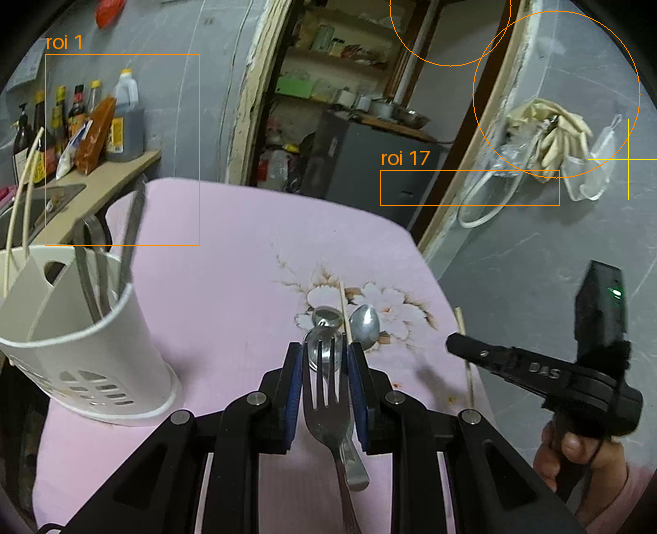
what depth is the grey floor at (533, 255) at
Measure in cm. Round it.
~55 centimeters
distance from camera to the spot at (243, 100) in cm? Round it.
~48 centimeters
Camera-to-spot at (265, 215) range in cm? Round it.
~37 centimeters
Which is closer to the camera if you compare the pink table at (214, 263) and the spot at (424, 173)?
the pink table at (214, 263)
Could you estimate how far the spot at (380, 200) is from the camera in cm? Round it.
~115 centimeters
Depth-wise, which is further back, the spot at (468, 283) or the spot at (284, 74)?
the spot at (284, 74)
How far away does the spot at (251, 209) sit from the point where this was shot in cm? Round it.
~36 centimeters
